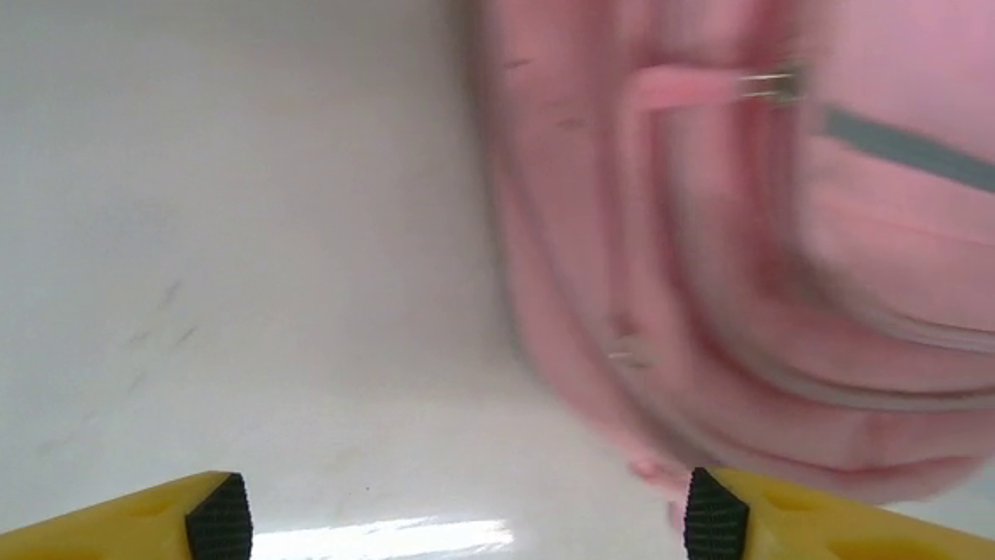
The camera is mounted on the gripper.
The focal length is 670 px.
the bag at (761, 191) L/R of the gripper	Right
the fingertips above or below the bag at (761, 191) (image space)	Below
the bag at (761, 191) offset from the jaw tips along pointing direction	11.2 centimeters
